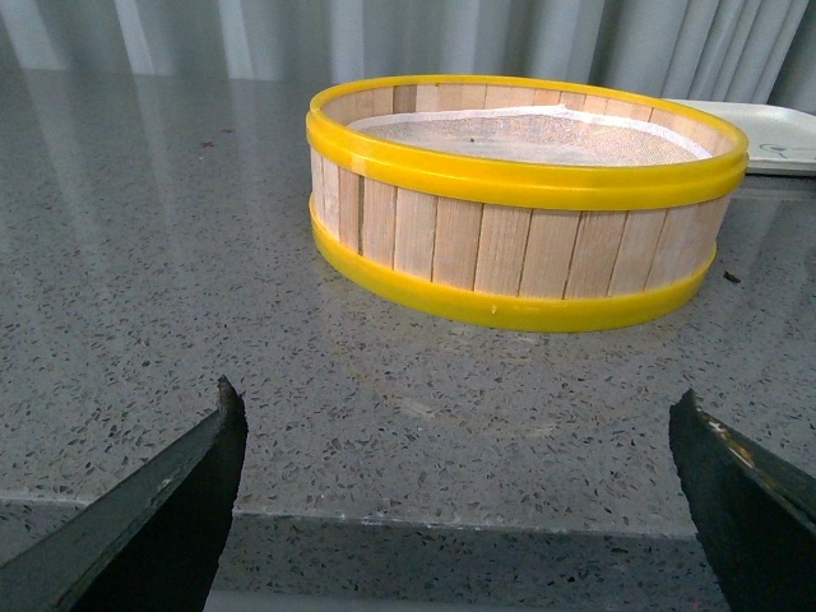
In this image, the yellow-rimmed wooden steamer basket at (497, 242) sits on the gripper's right.
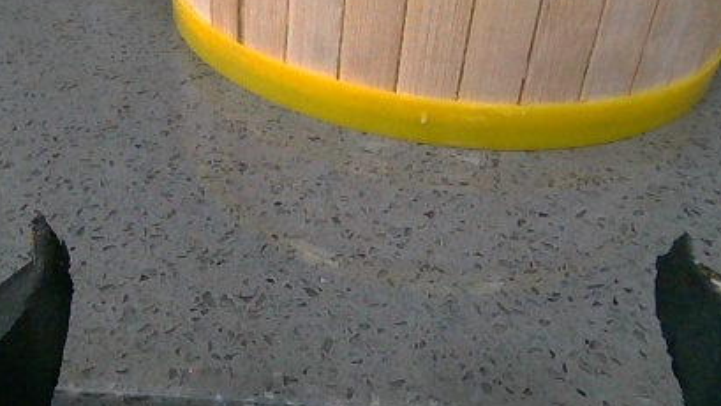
In this image, the yellow-rimmed wooden steamer basket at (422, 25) sits on the gripper's right.
